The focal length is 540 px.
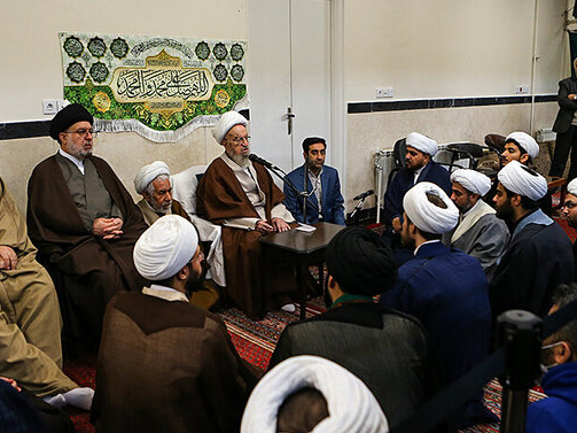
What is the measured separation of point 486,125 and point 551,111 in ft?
5.87

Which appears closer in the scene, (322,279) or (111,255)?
(111,255)

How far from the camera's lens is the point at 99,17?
3.74m

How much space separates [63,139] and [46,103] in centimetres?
49

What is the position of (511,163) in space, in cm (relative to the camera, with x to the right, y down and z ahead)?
(119, -28, 294)

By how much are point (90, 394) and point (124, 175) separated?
75.9 inches

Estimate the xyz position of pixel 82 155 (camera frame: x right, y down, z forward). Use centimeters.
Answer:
(-130, -38, 332)

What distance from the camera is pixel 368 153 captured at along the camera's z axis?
5896mm

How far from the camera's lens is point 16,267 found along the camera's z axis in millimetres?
2784

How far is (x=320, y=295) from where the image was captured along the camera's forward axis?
397cm

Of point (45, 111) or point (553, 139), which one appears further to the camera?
point (553, 139)

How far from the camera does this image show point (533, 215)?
2.89 m

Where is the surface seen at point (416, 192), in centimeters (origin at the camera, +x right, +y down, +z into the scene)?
(56, -11, 238)

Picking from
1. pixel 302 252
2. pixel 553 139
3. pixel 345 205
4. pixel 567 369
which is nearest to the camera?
pixel 567 369

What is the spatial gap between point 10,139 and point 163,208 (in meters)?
1.08

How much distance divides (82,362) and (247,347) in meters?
0.94

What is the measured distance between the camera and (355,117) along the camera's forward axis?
18.6 ft

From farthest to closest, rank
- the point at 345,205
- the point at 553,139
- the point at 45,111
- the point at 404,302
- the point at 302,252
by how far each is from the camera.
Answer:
the point at 553,139, the point at 345,205, the point at 45,111, the point at 302,252, the point at 404,302

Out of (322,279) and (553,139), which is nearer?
(322,279)

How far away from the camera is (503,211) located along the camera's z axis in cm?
300

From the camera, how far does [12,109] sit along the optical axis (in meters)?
3.44

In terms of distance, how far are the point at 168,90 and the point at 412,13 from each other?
10.7 feet

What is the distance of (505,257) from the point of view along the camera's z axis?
2.74 metres
